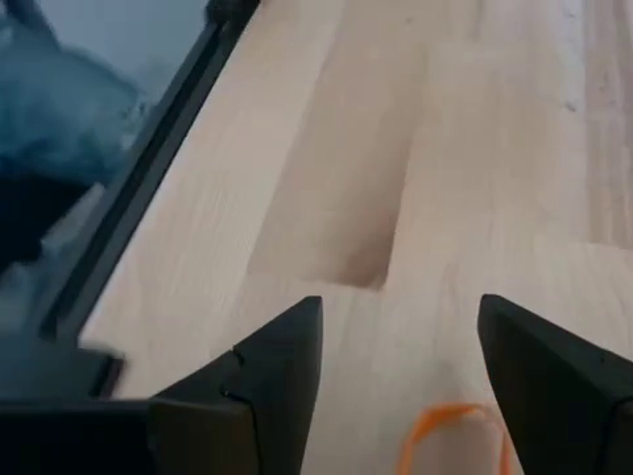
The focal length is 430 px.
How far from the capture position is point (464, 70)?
0.19m

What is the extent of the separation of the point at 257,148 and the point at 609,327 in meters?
0.14

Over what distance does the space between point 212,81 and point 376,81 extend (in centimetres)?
7.4

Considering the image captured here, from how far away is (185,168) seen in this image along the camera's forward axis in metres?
0.18

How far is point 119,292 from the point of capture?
0.15 m

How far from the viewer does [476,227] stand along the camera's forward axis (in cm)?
15.0

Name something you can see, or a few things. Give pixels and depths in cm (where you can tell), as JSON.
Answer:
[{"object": "thin orange rubber band", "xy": [447, 426]}, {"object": "black frame rail", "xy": [133, 198], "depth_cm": 17.1}]

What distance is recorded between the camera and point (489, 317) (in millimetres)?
95

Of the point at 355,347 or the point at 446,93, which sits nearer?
the point at 355,347

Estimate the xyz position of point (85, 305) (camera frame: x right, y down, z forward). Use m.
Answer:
(-0.077, 0.023, 0.150)

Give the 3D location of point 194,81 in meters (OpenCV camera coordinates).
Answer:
(-0.055, -0.071, 0.199)

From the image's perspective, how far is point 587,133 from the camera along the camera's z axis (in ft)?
0.55

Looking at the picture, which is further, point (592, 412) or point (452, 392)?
point (452, 392)

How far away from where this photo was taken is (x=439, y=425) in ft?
0.39

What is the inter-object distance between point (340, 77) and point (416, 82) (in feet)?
0.11

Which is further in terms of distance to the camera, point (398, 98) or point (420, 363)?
point (398, 98)

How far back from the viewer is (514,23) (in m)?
0.20

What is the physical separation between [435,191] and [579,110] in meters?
0.08
